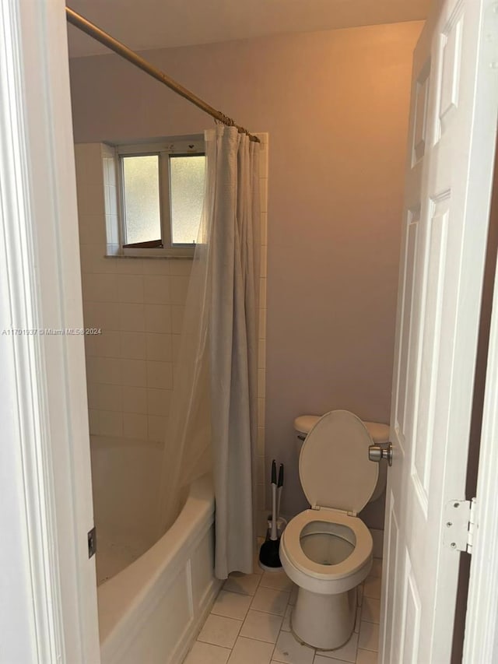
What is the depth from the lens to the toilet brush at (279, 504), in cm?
238.5
